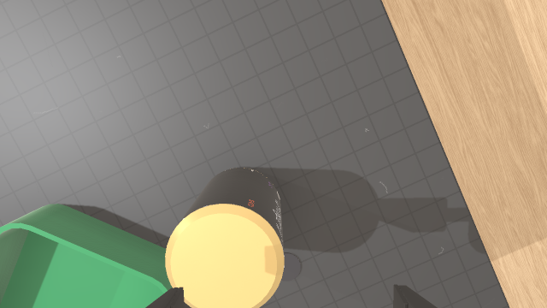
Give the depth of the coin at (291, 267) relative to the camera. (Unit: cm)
35.6 cm
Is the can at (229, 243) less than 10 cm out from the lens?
nope
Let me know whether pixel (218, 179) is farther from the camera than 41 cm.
nope
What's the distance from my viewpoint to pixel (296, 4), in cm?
32.8 cm
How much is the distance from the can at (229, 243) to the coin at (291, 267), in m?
0.142 m
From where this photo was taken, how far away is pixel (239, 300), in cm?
23.3 cm
